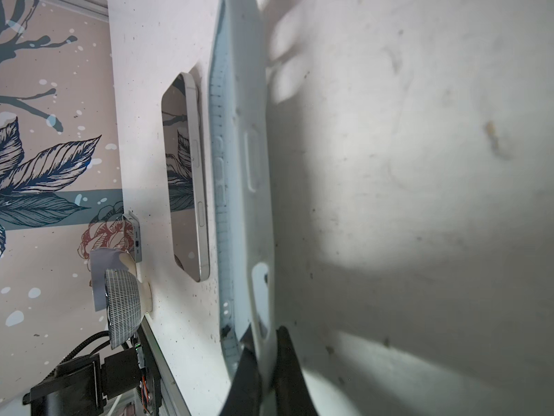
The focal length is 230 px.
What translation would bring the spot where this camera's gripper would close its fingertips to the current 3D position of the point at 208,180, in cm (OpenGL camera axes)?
(-4.5, 6.7, -7.0)

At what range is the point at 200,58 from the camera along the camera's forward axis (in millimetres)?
160

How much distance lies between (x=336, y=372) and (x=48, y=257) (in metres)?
0.78

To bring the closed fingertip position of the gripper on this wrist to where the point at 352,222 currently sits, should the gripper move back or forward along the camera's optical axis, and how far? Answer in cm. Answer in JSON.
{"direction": "back", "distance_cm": 1.8}

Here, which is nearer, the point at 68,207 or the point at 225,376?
the point at 225,376

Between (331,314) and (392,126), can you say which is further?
(331,314)

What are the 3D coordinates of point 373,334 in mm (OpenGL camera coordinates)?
(31, -38, -77)

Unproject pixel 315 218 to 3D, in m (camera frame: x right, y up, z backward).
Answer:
(0.014, -0.004, -0.089)

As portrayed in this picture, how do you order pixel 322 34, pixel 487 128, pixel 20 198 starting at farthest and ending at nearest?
1. pixel 20 198
2. pixel 322 34
3. pixel 487 128

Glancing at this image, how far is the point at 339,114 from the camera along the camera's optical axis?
0.08 metres

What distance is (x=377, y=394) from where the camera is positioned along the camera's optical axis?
0.08 m

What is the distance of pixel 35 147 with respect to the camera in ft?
1.81

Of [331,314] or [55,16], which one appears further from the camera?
[55,16]

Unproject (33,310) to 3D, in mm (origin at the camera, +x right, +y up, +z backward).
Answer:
(-609, -239, -563)

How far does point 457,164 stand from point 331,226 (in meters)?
0.04

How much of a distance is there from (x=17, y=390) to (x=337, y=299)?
35.10 inches

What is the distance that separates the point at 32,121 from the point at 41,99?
0.06 metres

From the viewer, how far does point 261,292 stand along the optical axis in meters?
0.07

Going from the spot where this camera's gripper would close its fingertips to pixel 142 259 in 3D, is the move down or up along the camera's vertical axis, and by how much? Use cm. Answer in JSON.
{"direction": "down", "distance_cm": 4.0}

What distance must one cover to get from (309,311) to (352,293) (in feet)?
0.08

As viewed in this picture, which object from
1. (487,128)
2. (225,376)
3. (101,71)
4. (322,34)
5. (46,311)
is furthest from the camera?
(101,71)

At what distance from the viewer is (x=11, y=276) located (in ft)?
1.76

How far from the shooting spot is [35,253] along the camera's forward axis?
56.2cm

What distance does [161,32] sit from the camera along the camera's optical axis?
8.93 inches

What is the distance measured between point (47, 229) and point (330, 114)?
2.573 ft

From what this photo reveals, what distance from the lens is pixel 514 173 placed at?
0.05 m

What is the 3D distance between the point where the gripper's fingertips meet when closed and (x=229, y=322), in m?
0.04
